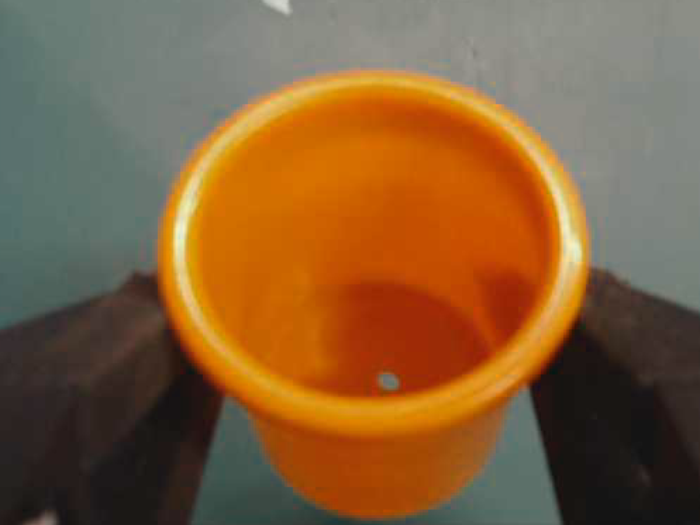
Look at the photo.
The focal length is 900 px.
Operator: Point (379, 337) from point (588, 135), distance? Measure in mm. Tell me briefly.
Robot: 92 millimeters or so.
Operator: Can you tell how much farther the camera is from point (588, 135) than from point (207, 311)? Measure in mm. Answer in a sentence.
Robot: Point (588, 135) sits 109 millimeters further back.
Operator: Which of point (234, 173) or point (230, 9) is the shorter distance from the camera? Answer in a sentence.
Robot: That's point (234, 173).
